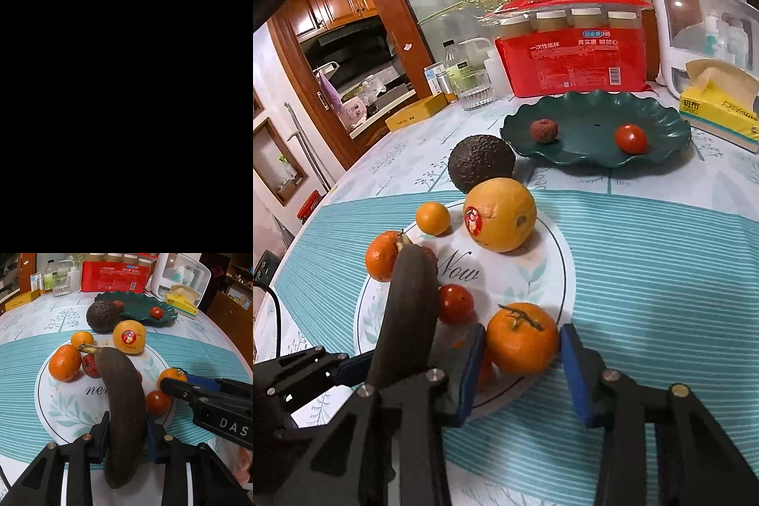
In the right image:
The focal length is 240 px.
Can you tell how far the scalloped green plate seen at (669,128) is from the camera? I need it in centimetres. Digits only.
21.0
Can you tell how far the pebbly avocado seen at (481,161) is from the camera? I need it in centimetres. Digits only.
19.3
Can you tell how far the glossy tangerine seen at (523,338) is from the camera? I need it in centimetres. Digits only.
10.7
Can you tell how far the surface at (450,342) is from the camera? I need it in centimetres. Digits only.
15.1
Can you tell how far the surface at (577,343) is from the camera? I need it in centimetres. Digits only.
9.8
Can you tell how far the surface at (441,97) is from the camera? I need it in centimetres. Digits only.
57.6
